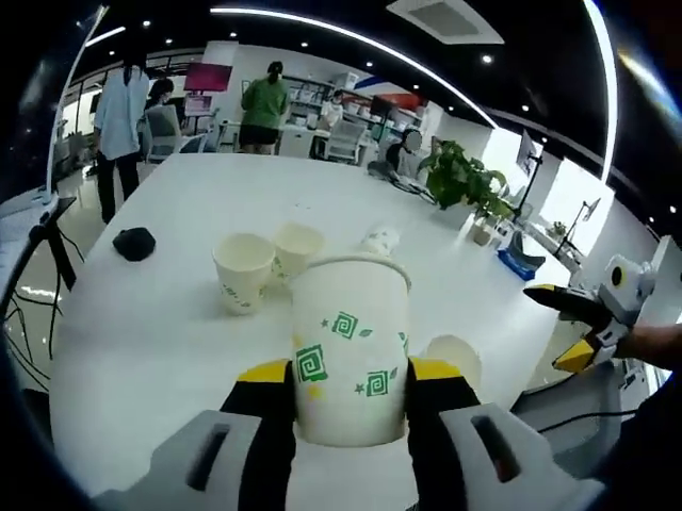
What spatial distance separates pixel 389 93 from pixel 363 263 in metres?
6.477

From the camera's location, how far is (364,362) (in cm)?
7.9

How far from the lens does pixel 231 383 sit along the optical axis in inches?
7.22

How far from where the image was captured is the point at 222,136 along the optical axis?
2215mm

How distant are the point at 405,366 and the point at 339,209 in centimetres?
55.5

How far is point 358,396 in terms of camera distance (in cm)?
7.3

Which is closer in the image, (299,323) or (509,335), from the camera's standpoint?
(299,323)

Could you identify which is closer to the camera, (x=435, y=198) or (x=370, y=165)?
(x=435, y=198)

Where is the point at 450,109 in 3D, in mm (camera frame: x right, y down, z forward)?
(3137, -4410, 5203)

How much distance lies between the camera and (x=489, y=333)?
13.74 inches

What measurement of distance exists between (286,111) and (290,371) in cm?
261.5

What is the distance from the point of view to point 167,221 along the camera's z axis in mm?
354

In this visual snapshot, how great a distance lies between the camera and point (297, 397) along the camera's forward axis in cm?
8.2

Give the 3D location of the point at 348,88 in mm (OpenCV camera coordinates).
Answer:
(69, -3912, 4240)

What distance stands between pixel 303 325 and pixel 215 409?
0.173 metres

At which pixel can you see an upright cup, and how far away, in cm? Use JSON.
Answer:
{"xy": [242, 273], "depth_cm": 21.4}

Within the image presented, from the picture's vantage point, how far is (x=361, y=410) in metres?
0.070

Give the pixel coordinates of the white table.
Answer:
(149, 330)

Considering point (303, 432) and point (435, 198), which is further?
point (435, 198)

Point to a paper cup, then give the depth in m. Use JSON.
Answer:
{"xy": [350, 351], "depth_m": 0.081}
